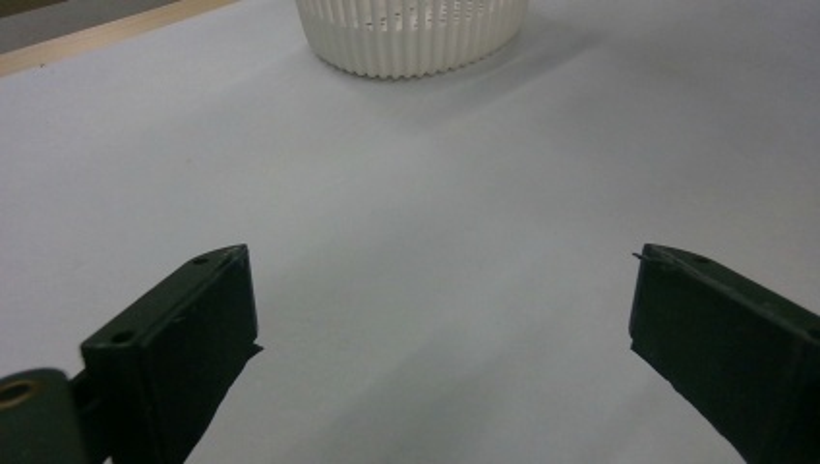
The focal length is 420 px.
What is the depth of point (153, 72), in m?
0.273
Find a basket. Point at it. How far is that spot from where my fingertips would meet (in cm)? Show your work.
Where the fingertips would meet: at (446, 260), depth ≈ 11.4 cm
Basket: at (385, 39), depth ≈ 23.6 cm
Forward = object depth - fingertip depth = 23.6 - 11.4 = 12.2 cm
Right of the fingertips ≈ -2.3 cm
Down from the fingertips ≈ -11.6 cm
Straight-line distance = √(forward² + right² + down²) = √(12.2² + (-2.3)² + (-11.6)²) = 17.0 cm
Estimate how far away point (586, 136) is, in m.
0.217
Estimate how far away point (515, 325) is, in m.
0.151
